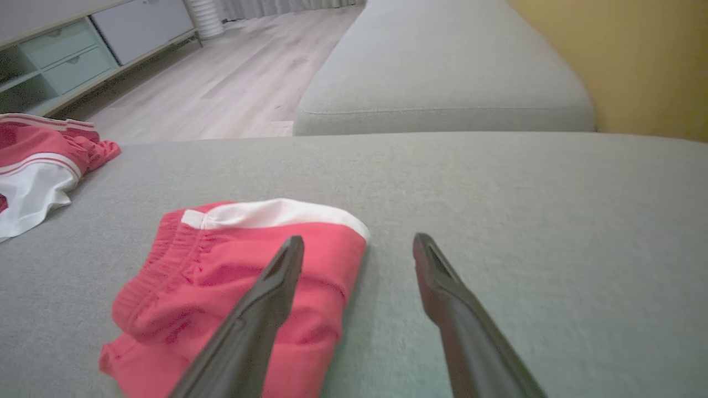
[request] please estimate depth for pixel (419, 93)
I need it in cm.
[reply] I'd say 48.1 centimetres.
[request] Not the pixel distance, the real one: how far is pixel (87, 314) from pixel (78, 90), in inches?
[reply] Looks like 86.4 inches.
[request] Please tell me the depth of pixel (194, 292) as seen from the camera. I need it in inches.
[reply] Depth: 6.0 inches.
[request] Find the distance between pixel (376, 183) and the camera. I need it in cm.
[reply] I'd estimate 27.5 centimetres.
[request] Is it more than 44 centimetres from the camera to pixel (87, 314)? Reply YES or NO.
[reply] NO
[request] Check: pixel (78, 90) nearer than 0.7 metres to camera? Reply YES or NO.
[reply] NO
